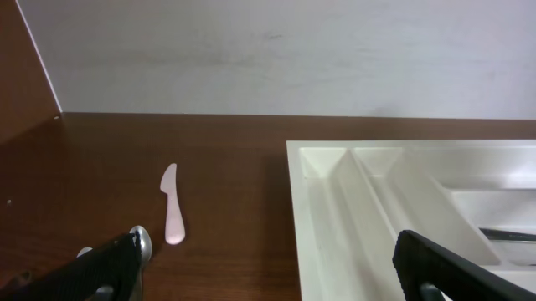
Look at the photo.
the pale plastic utensil at x=176, y=233 forward distance from tips along the approach axis: 0.16 metres
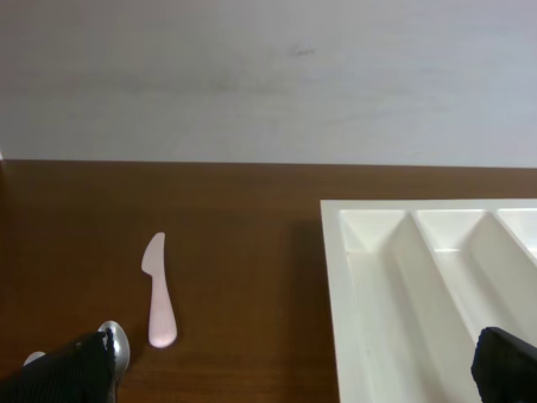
the pale plastic utensil at x=164, y=332 forward distance from tips along the approach axis: 0.16 metres
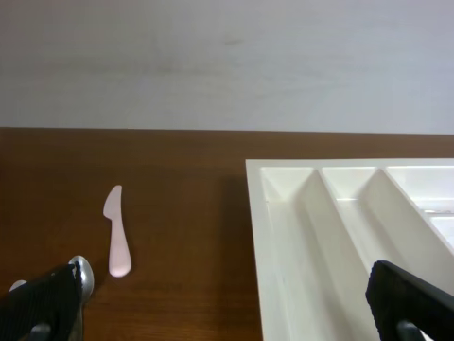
the pale plastic utensil at x=121, y=264 forward distance from tips along the approach axis: 0.16 metres
